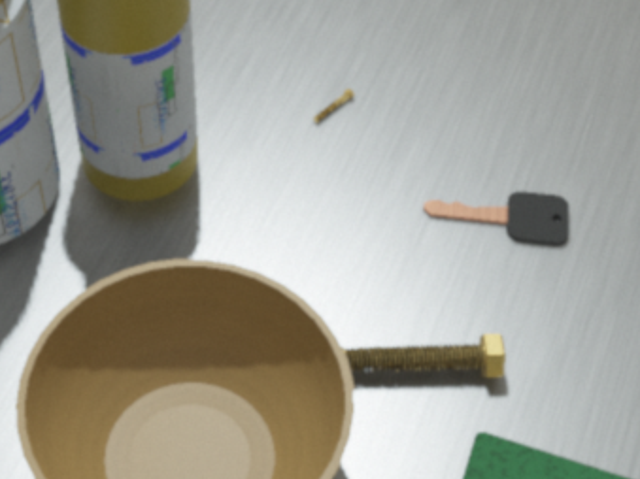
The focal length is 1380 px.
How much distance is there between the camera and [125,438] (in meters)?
0.502

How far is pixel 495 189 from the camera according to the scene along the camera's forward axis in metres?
0.583

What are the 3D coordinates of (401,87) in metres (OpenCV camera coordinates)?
(0.036, -0.068, 0.617)

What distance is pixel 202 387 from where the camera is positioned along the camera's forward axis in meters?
0.515

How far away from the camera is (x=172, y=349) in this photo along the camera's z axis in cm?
51.4

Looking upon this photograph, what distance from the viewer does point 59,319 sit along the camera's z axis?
48.1cm

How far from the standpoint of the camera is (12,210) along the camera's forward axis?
1.770 feet

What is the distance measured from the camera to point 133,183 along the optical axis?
565 mm

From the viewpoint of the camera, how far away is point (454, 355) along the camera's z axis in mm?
520
